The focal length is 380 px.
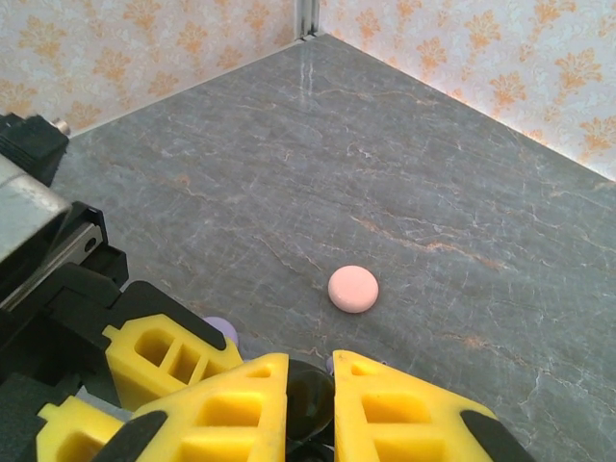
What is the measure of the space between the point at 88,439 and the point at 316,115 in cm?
53.0

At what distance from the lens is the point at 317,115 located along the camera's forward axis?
573 millimetres

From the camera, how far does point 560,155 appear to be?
0.538 meters

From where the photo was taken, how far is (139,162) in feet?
1.622

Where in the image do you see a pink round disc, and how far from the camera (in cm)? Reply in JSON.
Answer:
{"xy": [353, 289], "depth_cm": 36.6}

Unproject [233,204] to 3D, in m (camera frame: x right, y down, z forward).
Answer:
(-0.095, -0.028, 0.454)

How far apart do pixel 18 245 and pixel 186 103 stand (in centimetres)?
57.2

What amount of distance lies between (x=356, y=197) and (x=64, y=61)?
460 mm

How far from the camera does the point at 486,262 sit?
0.416m

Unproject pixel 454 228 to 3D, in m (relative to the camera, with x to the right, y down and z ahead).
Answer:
(0.169, 0.001, 0.444)

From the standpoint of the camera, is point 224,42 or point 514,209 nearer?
point 514,209

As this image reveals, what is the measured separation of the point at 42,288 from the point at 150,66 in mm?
618

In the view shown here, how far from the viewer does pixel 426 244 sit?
0.427 meters

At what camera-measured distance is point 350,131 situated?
0.551 m

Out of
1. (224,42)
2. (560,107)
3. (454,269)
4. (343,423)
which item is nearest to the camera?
(343,423)

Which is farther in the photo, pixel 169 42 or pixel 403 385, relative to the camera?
pixel 169 42

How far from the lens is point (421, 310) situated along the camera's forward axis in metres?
0.376

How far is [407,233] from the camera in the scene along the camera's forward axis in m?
0.437
